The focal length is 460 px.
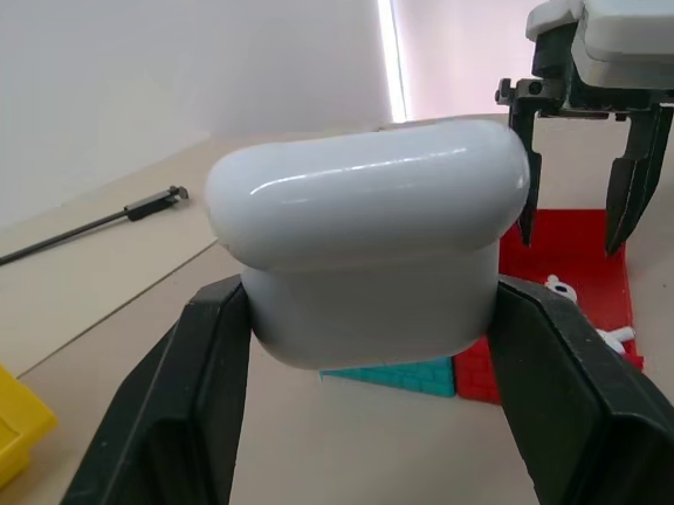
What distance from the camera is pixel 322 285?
0.084m

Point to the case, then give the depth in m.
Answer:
[370,251], 0.073 m

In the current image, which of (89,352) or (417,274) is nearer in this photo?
(417,274)

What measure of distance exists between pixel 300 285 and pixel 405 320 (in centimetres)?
2.1

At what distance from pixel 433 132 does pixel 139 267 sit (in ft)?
1.233

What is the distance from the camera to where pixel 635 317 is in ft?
0.770

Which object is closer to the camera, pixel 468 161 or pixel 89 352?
pixel 468 161

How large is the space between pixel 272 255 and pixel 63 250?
485mm

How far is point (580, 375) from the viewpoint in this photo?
64mm

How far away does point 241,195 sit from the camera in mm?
70

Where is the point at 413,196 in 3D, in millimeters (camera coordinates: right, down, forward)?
(11, -8, 69)

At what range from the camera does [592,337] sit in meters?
0.070

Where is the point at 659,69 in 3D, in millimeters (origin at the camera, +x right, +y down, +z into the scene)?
(97, -55, 142)

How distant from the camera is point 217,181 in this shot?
73 mm

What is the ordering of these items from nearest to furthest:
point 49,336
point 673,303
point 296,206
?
point 296,206, point 673,303, point 49,336

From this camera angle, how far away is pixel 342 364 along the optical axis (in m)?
0.096

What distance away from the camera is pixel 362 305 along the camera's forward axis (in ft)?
0.283

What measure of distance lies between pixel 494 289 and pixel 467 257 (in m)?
0.012
